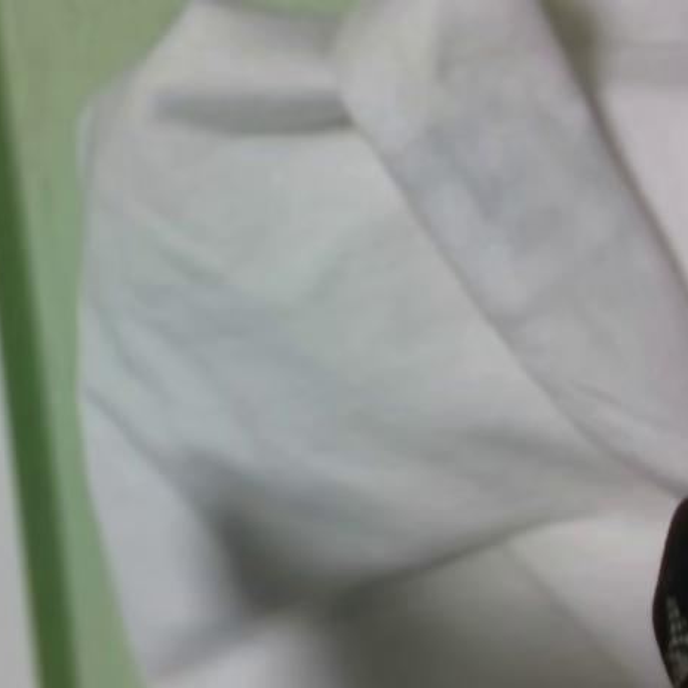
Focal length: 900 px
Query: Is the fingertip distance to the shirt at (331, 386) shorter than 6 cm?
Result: no
